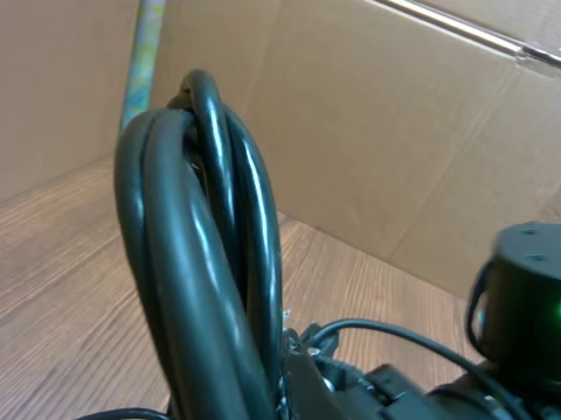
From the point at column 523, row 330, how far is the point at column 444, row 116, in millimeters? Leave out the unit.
526
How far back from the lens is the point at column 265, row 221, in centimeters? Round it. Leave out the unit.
8
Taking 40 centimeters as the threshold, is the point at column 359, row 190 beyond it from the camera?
yep
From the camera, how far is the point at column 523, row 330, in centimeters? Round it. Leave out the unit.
17
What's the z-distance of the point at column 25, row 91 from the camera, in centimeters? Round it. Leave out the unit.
51
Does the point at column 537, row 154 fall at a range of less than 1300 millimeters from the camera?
yep
